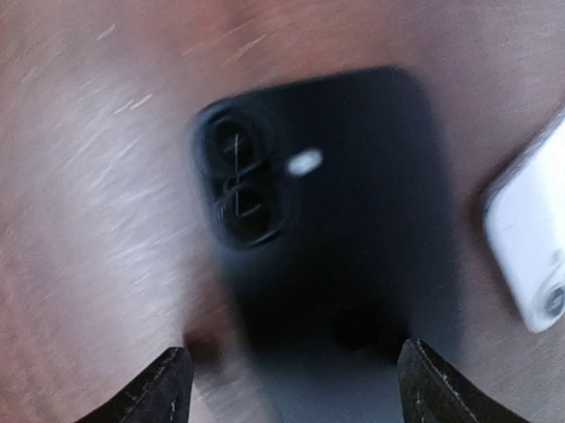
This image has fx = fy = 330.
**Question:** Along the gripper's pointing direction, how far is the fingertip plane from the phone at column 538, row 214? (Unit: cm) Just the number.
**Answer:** 1.7

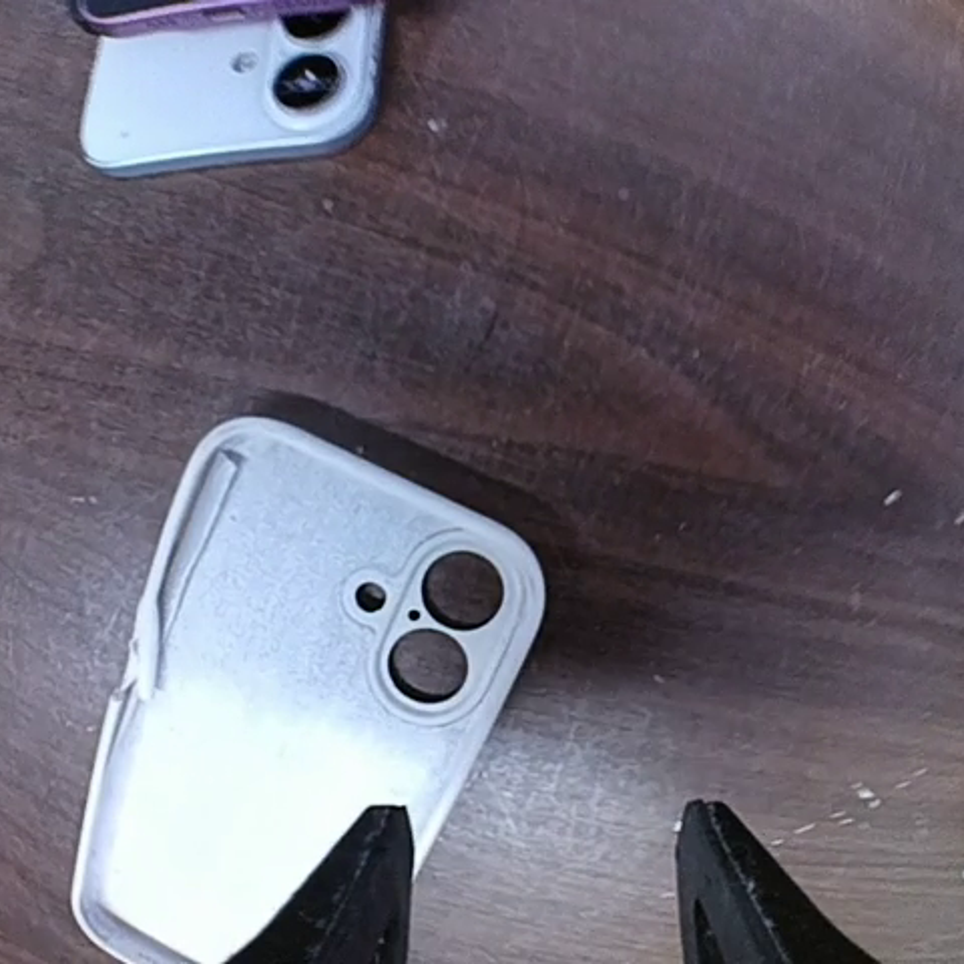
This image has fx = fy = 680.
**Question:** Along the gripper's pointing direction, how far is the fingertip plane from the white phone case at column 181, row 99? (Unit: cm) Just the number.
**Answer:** 8.0

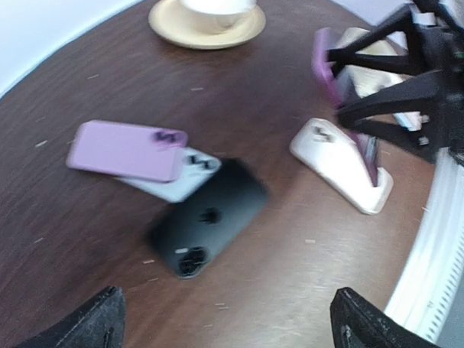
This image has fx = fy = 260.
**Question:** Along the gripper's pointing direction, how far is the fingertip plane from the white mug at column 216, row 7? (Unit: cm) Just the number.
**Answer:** 38.0

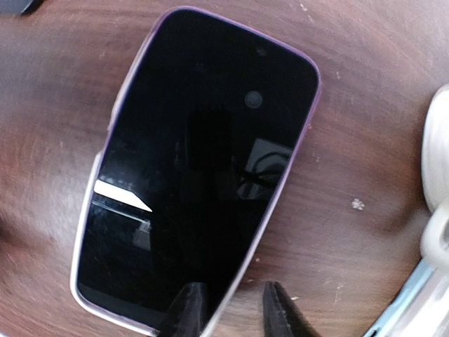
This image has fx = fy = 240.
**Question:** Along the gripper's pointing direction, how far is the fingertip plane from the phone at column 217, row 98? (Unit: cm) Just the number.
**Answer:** 2.8

